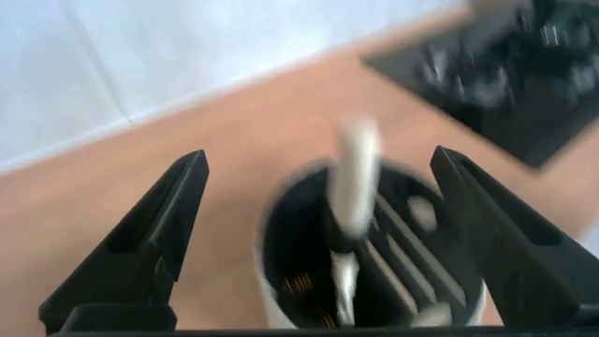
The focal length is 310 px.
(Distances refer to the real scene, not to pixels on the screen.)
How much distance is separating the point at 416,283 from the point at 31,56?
555mm

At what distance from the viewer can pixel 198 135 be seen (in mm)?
555

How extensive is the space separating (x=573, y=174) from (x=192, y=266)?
2.105 feet

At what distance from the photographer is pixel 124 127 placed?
0.56 metres

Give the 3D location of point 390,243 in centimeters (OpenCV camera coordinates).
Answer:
(6.4, 4.9, 20.5)

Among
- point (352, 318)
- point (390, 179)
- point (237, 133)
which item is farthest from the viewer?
point (237, 133)

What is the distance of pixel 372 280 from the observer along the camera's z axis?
7.42 inches

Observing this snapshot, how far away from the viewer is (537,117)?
550 millimetres

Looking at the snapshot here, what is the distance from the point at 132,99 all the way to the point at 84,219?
231 mm

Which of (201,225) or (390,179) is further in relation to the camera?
(201,225)

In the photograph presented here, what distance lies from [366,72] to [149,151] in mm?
519

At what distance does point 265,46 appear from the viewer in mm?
637

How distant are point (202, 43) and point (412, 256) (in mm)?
524

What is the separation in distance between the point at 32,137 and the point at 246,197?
14.50 inches

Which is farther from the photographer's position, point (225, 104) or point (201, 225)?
point (225, 104)

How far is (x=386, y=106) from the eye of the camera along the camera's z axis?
2.142ft

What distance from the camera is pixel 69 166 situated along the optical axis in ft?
1.62

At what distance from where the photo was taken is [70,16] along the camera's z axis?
0.41 m

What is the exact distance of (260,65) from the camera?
0.66m

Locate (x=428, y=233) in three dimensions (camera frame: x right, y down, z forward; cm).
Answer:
(9.2, 4.3, 21.1)

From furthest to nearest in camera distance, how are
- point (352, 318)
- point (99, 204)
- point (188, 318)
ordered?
point (99, 204) → point (188, 318) → point (352, 318)

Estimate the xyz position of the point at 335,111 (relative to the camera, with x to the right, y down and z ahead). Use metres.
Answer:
(0.080, -0.126, 0.629)

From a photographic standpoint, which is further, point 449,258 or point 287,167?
point 287,167
